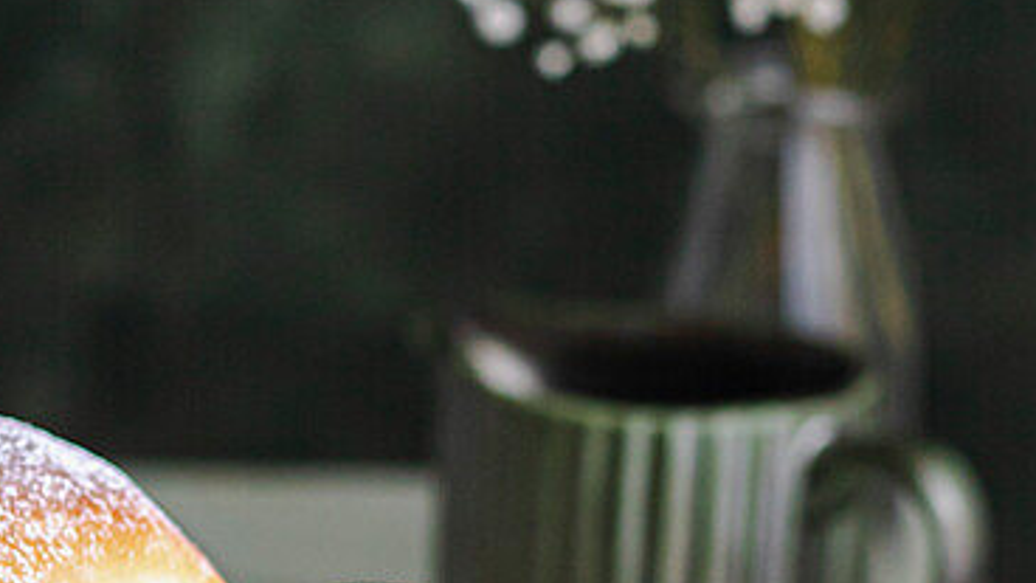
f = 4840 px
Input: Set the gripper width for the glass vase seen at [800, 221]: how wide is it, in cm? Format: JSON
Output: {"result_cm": 5.7}
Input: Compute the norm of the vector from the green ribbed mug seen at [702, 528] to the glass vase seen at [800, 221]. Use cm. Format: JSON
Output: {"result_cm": 12.4}
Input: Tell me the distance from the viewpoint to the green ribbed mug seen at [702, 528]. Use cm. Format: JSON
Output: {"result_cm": 97.6}
